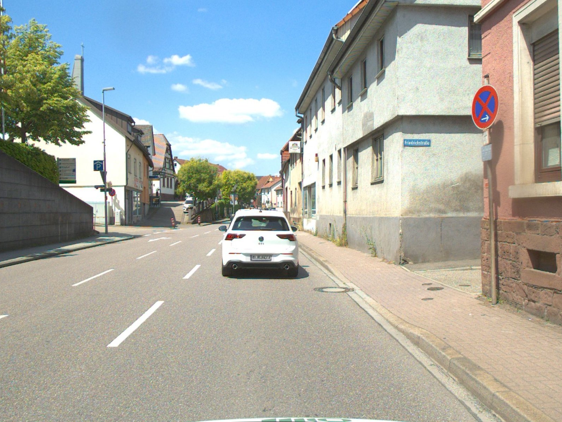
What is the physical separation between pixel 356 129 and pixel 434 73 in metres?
4.69

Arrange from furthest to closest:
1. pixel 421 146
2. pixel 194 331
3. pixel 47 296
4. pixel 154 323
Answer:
pixel 421 146
pixel 47 296
pixel 154 323
pixel 194 331

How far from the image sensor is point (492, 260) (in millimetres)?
8288

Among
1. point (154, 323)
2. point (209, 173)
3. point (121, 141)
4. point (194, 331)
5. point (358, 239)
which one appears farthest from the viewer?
point (209, 173)

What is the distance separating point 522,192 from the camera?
7.30 m

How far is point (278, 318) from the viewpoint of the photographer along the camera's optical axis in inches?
312

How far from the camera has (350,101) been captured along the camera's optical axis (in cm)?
1901

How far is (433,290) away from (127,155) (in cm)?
4169

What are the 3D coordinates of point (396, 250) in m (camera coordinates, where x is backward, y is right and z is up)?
(-13.70, 2.77, -0.92)

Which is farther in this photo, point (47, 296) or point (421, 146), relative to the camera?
point (421, 146)

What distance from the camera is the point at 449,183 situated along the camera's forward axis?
13.4 m

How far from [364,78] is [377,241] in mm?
4821

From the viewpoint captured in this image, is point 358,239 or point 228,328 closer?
point 228,328

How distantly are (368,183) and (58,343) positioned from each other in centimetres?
1175

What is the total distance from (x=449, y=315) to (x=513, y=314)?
2.60 ft

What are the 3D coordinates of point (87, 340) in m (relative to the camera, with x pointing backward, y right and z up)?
(-6.57, -2.24, -1.43)

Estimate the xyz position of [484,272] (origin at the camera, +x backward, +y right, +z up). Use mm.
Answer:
(-8551, 3064, -880)

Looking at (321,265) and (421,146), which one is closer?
(421,146)

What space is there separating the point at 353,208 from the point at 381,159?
3.42 metres

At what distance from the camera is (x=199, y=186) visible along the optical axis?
215 ft

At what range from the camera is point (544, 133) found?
7324 mm

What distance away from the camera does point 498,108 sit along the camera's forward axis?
7.98 meters

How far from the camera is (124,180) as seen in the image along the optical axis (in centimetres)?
4664
